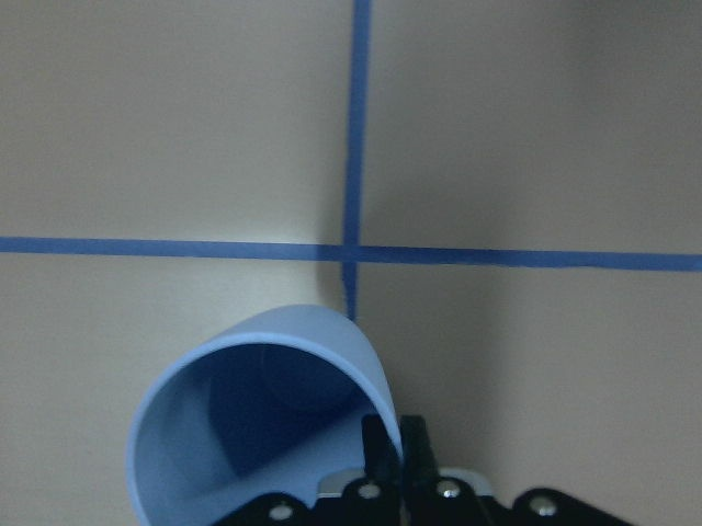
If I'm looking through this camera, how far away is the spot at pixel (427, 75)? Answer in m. I'd say 0.264 m.
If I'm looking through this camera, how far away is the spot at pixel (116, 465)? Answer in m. I'd say 0.319 m.
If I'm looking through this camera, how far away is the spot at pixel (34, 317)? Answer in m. I'd say 0.309 m.
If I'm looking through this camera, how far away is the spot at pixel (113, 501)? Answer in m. I'd say 0.324 m.
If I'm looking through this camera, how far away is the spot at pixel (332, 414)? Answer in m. I'd say 0.262 m.
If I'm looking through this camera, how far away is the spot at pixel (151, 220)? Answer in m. I'd say 0.290 m.
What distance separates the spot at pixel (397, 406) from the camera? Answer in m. It's 0.294 m away.
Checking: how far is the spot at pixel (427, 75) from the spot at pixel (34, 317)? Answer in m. approx 0.270 m
